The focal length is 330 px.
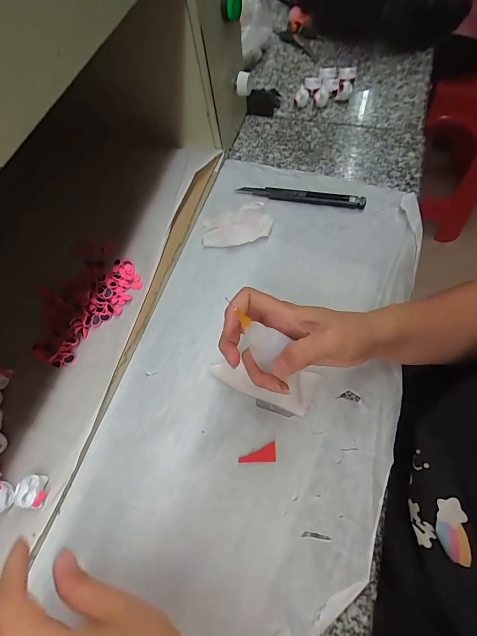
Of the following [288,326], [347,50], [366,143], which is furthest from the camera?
[347,50]

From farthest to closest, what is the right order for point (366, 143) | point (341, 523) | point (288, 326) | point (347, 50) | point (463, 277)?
point (463, 277) > point (347, 50) > point (366, 143) > point (341, 523) > point (288, 326)

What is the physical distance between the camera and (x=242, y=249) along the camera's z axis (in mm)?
387

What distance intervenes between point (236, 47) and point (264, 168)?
0.458 ft

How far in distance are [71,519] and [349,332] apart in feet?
0.94

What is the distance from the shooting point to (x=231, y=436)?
0.31m

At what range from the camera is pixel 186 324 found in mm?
358

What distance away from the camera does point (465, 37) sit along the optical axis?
28.59 inches

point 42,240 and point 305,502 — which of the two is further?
point 42,240

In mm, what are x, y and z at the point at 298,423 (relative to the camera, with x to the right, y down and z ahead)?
(55, 97, 303)

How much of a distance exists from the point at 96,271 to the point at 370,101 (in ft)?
1.56

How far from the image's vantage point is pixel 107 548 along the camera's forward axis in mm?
275

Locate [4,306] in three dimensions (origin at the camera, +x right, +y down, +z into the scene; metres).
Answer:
(-0.380, -0.018, 0.534)

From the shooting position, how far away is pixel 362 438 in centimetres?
29.6

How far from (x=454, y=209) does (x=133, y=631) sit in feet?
4.90

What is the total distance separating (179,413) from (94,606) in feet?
0.52

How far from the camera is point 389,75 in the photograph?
53.7 cm

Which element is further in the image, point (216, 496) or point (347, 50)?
point (347, 50)

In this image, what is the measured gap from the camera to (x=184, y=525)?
0.918 ft

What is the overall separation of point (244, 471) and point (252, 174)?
0.36 metres

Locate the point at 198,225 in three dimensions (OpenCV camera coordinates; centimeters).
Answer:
(-4.9, -11.4, 40.5)

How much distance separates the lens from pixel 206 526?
0.909 feet

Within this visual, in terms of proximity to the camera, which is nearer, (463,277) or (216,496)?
(216,496)
